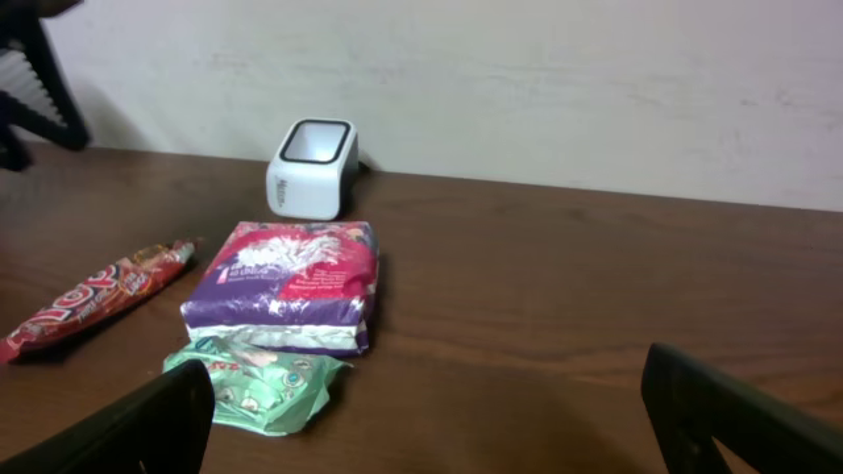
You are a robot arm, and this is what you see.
Operator: camera to the green packet at column 270, row 383 distance pls
Robot: The green packet at column 270, row 383 has a depth from the camera of 25.4 centimeters.
Operator: Which way to the green packet at column 270, row 383 from the tool tip, left or right?
Robot: Relative to the end effector, the green packet at column 270, row 383 falls on the left.
